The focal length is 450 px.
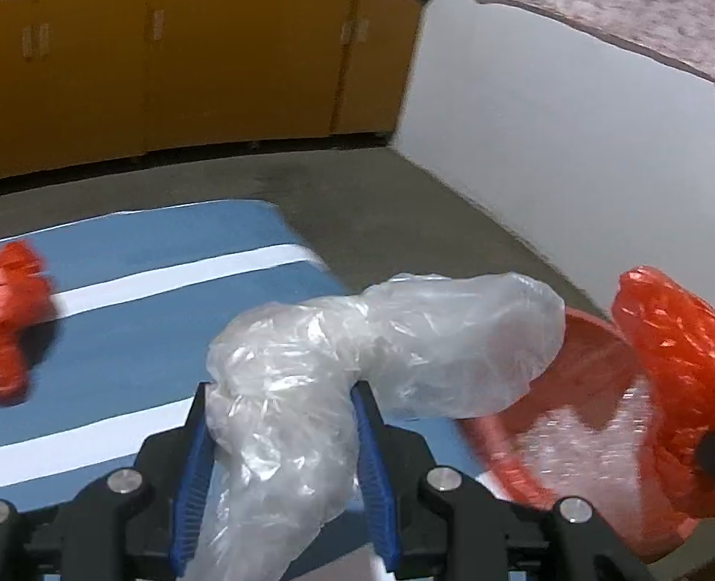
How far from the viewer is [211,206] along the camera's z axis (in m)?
0.449

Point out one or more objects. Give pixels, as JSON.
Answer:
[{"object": "clear bag", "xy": [361, 351]}]

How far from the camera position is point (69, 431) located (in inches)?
8.68

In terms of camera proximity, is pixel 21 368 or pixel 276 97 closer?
pixel 21 368

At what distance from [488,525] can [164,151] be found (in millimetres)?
1760

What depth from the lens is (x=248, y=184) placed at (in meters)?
1.557

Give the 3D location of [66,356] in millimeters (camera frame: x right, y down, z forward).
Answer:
(-198, 47, 261)

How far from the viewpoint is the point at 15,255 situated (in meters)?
0.248

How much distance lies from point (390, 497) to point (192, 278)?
0.317 metres

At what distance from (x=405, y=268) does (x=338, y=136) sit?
997 millimetres

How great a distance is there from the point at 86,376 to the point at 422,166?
6.291 ft

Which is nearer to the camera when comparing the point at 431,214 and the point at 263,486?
the point at 263,486

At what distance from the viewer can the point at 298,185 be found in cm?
162.4

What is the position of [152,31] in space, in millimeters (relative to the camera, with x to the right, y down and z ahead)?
(-639, -858, 1188)

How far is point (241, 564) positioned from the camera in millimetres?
88

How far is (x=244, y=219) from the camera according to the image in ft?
1.449

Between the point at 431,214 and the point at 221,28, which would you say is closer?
the point at 221,28

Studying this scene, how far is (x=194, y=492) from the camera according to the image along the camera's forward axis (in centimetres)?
7.6
